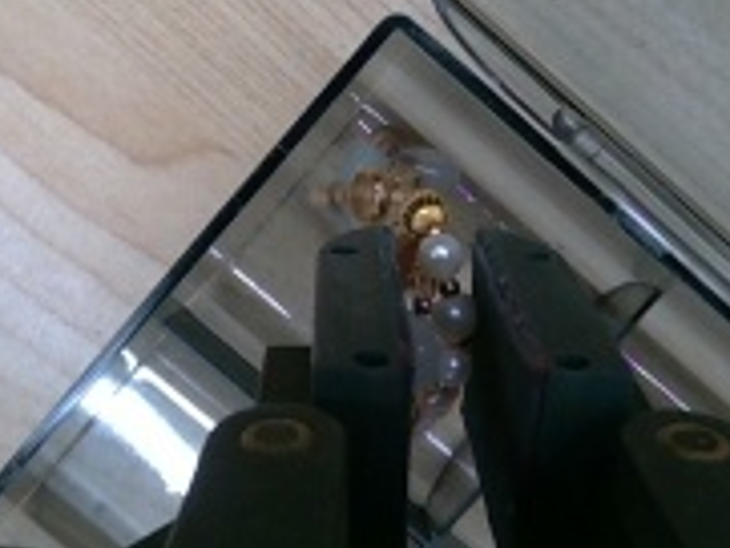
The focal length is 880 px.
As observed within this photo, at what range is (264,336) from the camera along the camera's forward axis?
17.1cm

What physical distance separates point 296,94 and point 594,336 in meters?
0.101

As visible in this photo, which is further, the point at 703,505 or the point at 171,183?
the point at 171,183

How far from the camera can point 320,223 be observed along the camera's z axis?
16.9 centimetres

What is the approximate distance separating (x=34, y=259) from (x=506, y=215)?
0.092m

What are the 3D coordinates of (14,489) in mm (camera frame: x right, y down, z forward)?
(-71, 43, 175)

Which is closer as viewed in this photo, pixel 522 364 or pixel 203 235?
pixel 522 364

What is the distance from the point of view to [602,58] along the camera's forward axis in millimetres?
168

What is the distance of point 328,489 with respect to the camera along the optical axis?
66mm

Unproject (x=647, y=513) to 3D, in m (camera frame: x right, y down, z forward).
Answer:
(0.021, 0.018, 0.066)

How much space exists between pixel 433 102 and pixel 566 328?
91 mm

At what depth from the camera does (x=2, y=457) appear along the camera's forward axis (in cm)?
17.5

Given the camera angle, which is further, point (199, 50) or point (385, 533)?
point (199, 50)

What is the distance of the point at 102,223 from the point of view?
0.560 feet

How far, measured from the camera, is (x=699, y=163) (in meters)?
0.170

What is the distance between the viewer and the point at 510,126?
0.167 meters

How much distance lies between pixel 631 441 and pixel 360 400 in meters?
0.023

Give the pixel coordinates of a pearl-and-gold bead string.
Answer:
(429, 251)
